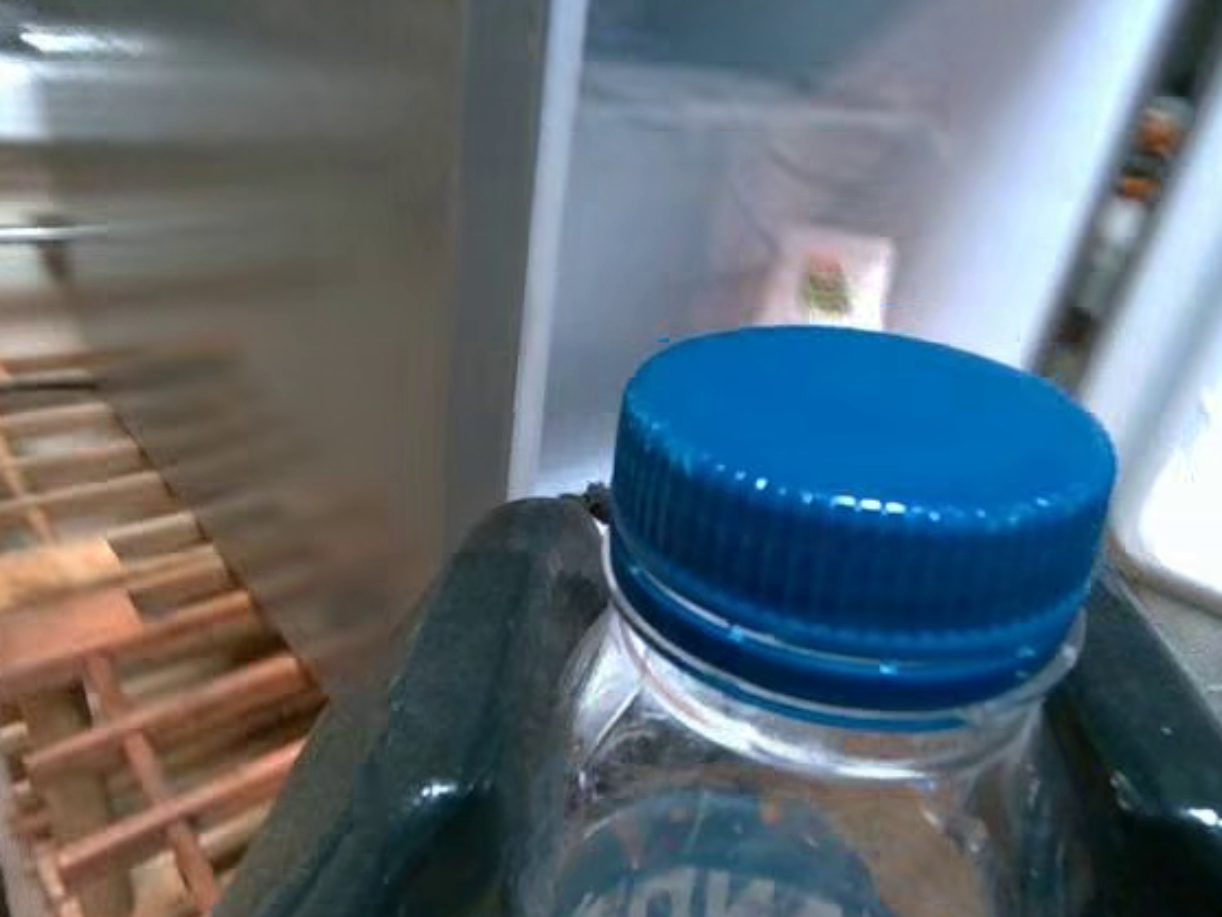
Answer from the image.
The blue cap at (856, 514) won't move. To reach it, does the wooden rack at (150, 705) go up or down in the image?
Up

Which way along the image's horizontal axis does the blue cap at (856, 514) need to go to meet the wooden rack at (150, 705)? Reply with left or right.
Left

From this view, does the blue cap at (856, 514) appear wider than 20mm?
Yes

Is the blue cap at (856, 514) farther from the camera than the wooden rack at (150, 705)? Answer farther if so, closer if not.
Closer

